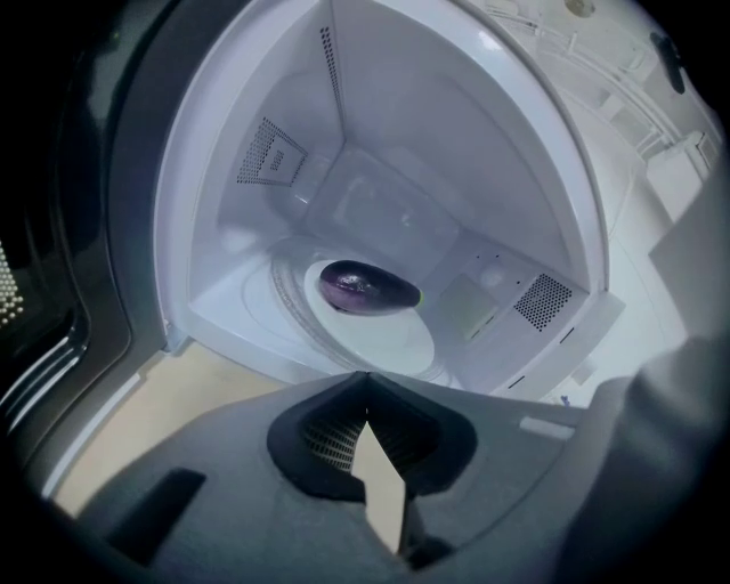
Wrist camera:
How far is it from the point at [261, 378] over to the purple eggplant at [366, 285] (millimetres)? About 115 millimetres, straight-line.
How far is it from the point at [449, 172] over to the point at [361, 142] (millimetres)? About 147 millimetres, straight-line.
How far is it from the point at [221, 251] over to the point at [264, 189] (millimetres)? About 96 millimetres, straight-line.
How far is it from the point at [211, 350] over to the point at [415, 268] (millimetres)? About 345 millimetres, straight-line.
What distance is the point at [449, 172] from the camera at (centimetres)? It's roughly 18.4 centimetres from the lens.
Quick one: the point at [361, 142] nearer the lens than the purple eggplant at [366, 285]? No
